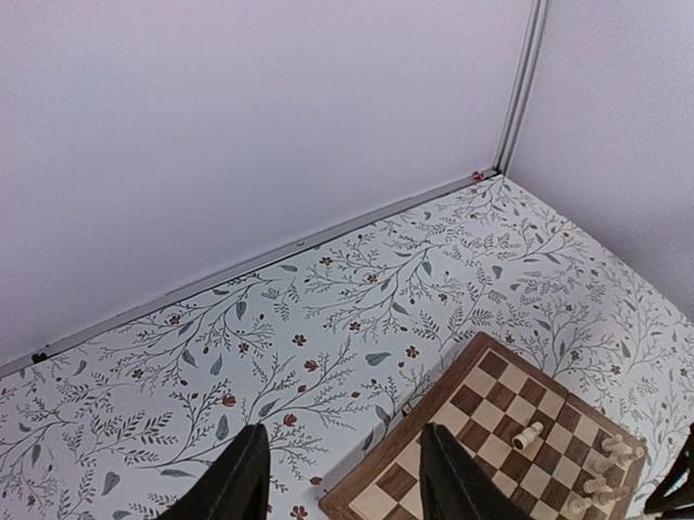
Q1. After a 100 millimeters push forward along its pointing axis, is the end effector still shy of the board at pixel (492,394)? True or false?
A1. True

Q2. what's the in-plane offset to the small pawn at pixel (593,484) from the tool tip's line
A2. Approximately 267 millimeters right and 256 millimeters down.

Q3. How far to the side of the end effector does the board at pixel (492,394) lie?
A3. I'd say 168 millimeters right.

